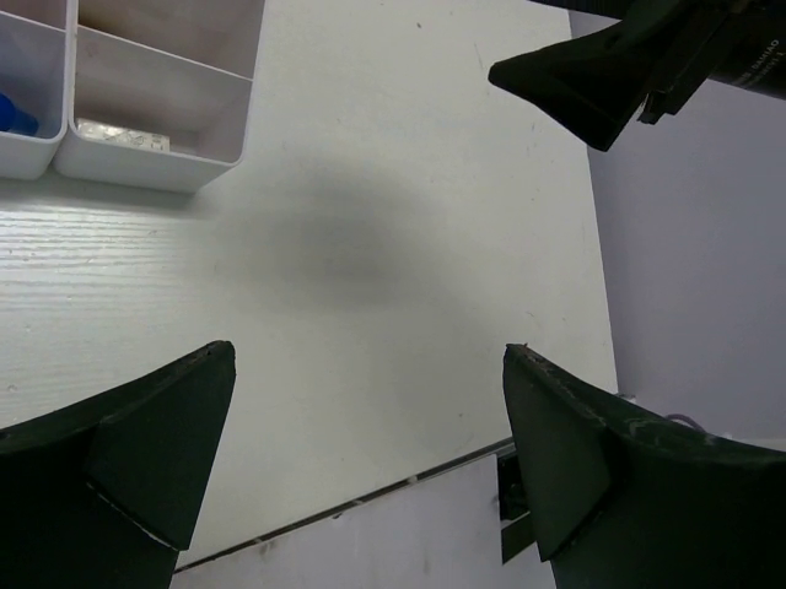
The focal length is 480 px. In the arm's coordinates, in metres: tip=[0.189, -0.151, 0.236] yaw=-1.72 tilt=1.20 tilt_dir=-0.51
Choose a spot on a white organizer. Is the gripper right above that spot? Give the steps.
White organizer: at (162, 66)
Going straight down, the gripper lands at: (141, 368)
Gap right in the image ≈ -0.028 m, ignoring height (the point only appears right of the landing spot because of the viewpoint)
Gap up in the image ≈ 0.164 m
Image right, in the arm's axes = (cos(yaw), sin(yaw)) = (cos(-1.72), sin(-1.72)) = (-0.149, -0.989)
Image up, in the arm's axes = (-sin(yaw), cos(yaw)) = (0.989, -0.149)
Move = gap right * image right + gap up * image up = -0.028 * (-0.149, -0.989) + 0.164 * (0.989, -0.149) = (0.166, 0.003) m
Goal = tip + move = (0.189, -0.151) + (0.166, 0.003) = (0.355, -0.148) m
Distance to move = sqrt(0.166^2 + 0.003^2) = 0.166 m
Lined up (within 0.02 m)? 0.166 >= 0.02, so no
